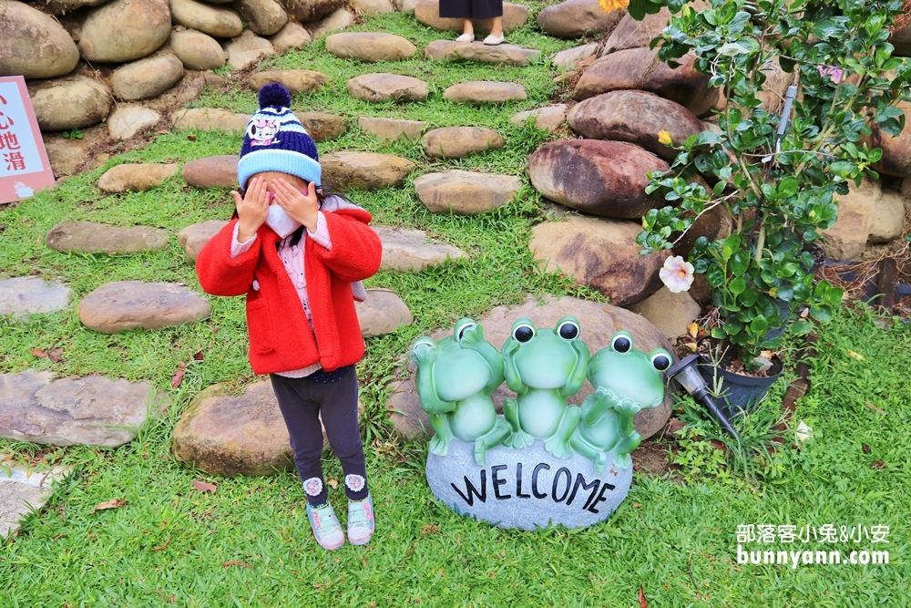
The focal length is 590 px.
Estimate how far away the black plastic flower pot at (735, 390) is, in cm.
269.9
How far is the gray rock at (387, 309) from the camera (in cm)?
292.0
